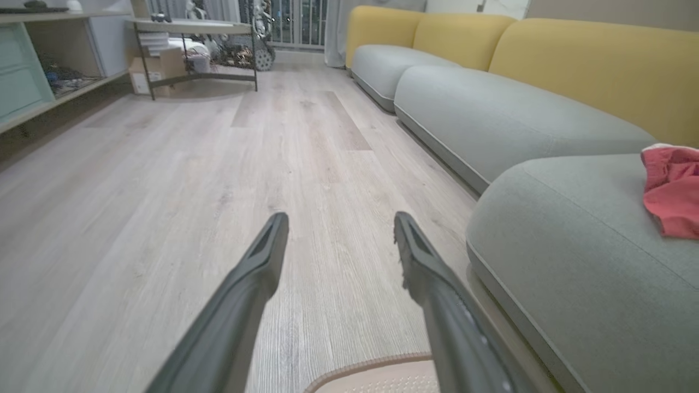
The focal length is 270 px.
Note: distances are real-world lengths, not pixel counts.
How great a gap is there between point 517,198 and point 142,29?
6.805 feet

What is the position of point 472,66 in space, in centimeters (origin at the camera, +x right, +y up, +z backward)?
(86.9, 84.4, -184.5)

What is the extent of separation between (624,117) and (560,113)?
39.0 centimetres

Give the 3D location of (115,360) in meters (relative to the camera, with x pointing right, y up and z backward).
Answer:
(-0.437, -0.327, -0.477)

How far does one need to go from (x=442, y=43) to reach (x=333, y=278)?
223.8 cm

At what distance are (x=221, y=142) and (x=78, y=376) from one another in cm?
102.2

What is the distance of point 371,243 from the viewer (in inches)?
31.53

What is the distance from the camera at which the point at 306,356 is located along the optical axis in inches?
20.37

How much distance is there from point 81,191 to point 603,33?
214.6cm

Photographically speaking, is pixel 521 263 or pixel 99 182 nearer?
pixel 521 263

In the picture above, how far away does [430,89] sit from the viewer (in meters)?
1.334

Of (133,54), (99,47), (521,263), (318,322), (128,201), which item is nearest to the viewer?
(521,263)

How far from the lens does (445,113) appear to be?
1.207 m

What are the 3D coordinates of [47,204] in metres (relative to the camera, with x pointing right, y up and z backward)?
(-0.970, -0.056, -0.817)

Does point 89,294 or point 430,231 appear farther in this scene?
point 430,231

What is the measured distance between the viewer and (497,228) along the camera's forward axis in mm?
567

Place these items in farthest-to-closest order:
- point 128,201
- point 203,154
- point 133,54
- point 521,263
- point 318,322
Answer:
1. point 133,54
2. point 203,154
3. point 128,201
4. point 318,322
5. point 521,263

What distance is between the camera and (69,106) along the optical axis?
154.6 cm

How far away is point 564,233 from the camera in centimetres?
43.1

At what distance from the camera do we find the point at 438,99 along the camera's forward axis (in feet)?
4.146

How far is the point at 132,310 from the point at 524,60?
6.499 feet

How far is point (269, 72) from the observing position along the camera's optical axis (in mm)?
2755

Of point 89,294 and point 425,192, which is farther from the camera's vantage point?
point 425,192
